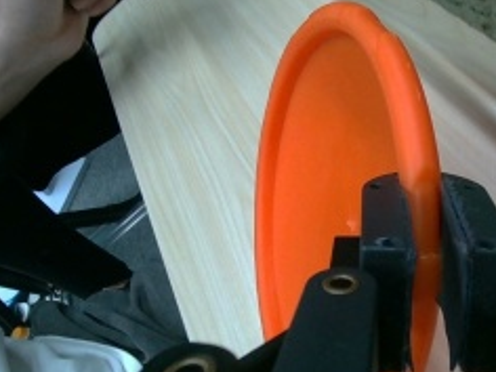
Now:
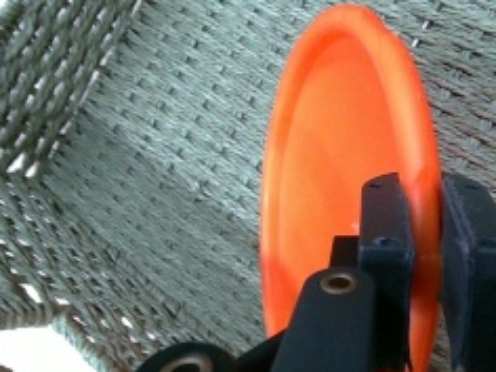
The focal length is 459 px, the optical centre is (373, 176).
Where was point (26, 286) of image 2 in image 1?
out of view
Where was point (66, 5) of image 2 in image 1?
out of view
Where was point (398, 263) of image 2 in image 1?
on the gripper
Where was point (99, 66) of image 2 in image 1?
out of view
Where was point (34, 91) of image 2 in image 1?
out of view
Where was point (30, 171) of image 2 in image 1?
out of view
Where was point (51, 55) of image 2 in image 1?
out of view
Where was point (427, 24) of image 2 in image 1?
out of view
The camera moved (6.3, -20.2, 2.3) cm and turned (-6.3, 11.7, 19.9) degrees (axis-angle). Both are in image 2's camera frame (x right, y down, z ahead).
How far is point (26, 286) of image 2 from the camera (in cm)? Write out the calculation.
Match in image 1: out of view, so can't triangulate
Estimated depth: about 18.6 cm
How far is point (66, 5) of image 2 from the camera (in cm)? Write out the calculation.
Match in image 1: out of view, so can't triangulate
Estimated depth: about 25.6 cm
